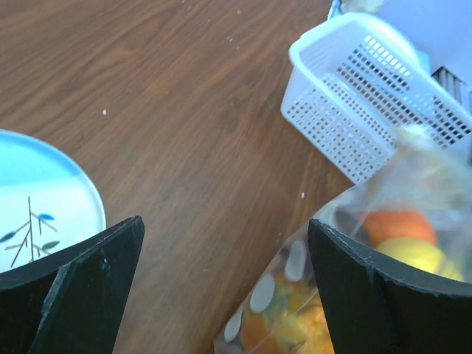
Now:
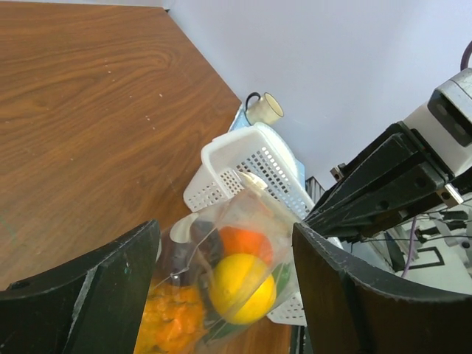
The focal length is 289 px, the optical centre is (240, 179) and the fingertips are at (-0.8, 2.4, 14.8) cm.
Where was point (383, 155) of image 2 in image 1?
out of view
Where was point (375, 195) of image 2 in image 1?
out of view
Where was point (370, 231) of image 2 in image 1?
out of view
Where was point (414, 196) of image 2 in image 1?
out of view
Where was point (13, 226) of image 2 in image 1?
[134, 156]
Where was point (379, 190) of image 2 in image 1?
out of view
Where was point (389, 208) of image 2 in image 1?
out of view
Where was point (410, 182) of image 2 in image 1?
out of view
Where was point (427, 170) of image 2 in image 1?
out of view
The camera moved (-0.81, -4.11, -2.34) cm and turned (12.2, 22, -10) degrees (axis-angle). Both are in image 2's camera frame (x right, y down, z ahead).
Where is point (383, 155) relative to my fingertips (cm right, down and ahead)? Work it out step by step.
Same point in image 1: out of view, so can't triangulate
Estimated depth ≈ 23.2 cm
Right of the camera = (x − centre x) × depth / focal length = (383 − 240) × 23.2 / 289 = 11.5 cm
Down from the camera = (y − centre y) × depth / focal length = (155 − 179) × 23.2 / 289 = -1.9 cm
From the fingertips = (right, down, depth) − fingertips = (11.5, -1.9, 23.2) − (-0.8, 2.4, 14.8) = (12.3, -4.3, 8.4) cm
Between the fingers? no
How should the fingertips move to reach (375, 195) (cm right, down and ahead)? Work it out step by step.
Same point in image 1: out of view, so can't triangulate
Estimated depth ≈ 23.5 cm
Right of the camera = (x − centre x) × depth / focal length = (375 − 240) × 23.5 / 289 = 11.0 cm
Down from the camera = (y − centre y) × depth / focal length = (195 − 179) × 23.5 / 289 = 1.3 cm
From the fingertips = (right, down, depth) − fingertips = (11.0, 1.3, 23.5) − (-0.8, 2.4, 14.8) = (11.8, -1.1, 8.7) cm
Between the fingers? no
